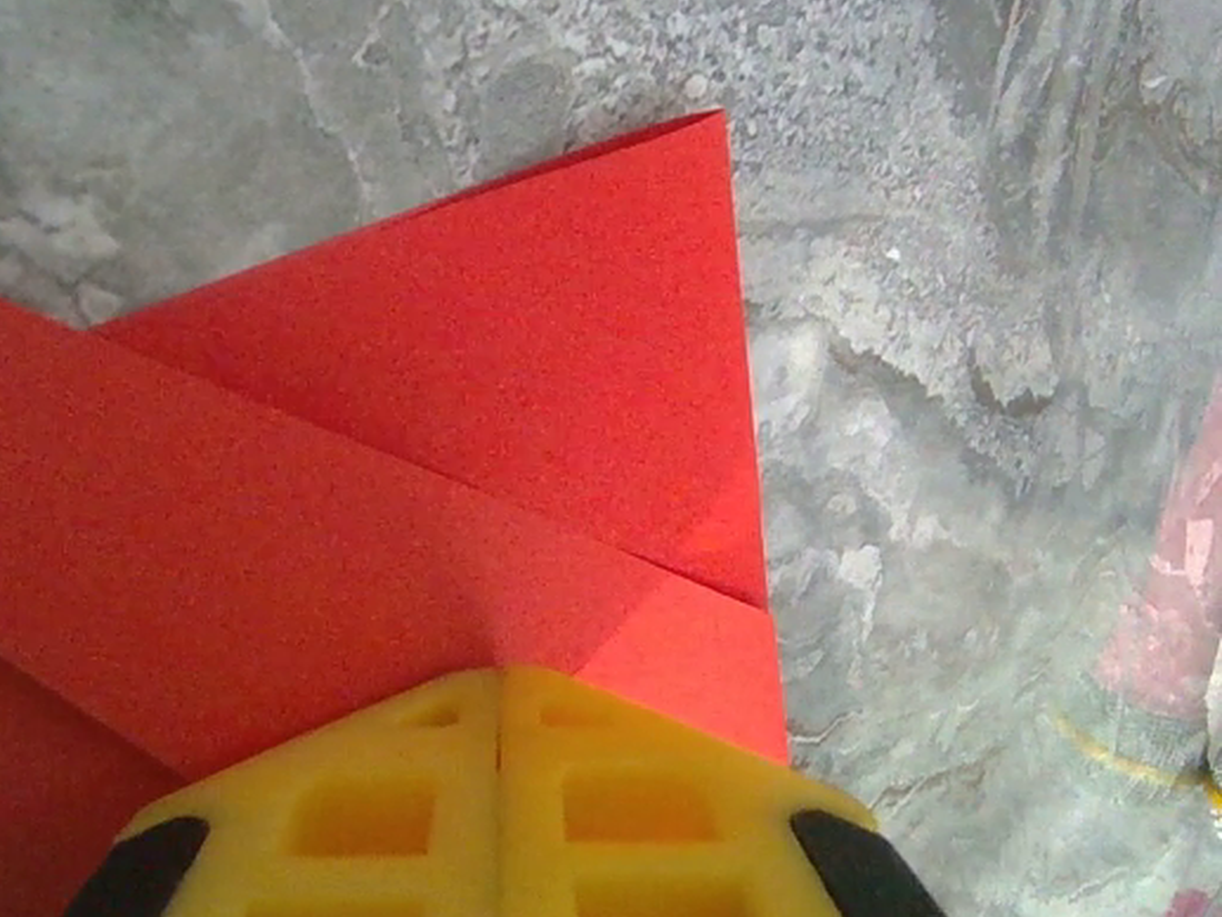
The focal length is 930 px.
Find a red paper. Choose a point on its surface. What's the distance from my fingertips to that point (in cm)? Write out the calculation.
Where the fingertips would meet: at (490, 719), depth ≈ 9.3 cm
Red paper: at (199, 563), depth ≈ 6.7 cm
Ahead = object depth − fingertip depth = 6.7 − 9.3 = -2.6 cm
Right of the fingertips ≈ -2.1 cm
Down from the fingertips ≈ -2.1 cm
Distance = √(ahead² + right² + down²) = √((-2.6)² + (-2.1)² + (-2.1)²) = 3.9 cm
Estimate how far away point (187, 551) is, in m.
0.066
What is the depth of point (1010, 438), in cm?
16.5
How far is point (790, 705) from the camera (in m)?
0.133
